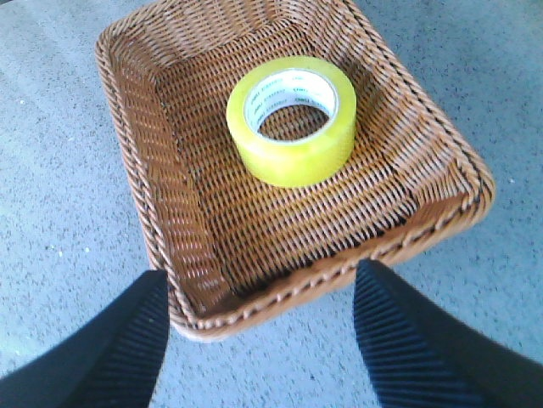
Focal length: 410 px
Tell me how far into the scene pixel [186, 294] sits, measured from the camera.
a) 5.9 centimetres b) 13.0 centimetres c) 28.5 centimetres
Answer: c
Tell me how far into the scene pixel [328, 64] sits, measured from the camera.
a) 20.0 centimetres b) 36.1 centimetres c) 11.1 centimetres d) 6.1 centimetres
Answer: b
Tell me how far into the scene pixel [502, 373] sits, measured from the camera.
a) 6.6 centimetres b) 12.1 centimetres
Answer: a
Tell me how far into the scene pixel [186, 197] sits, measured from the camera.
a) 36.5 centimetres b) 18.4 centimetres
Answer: a
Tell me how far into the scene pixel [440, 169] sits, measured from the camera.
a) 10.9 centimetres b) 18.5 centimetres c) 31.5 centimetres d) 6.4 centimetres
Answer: c
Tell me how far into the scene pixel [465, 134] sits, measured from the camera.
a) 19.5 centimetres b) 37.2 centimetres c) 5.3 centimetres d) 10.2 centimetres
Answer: b
